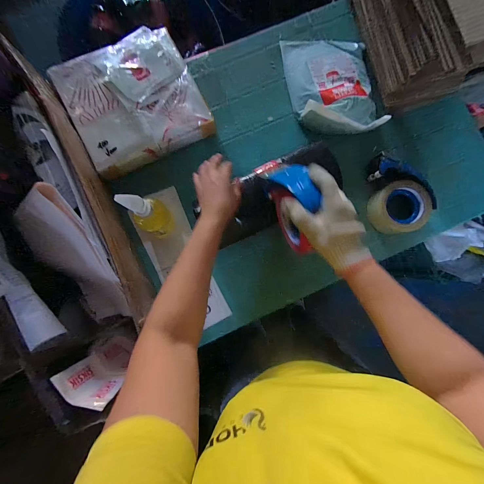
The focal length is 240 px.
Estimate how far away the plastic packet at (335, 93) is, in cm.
52.5
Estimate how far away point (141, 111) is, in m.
0.450
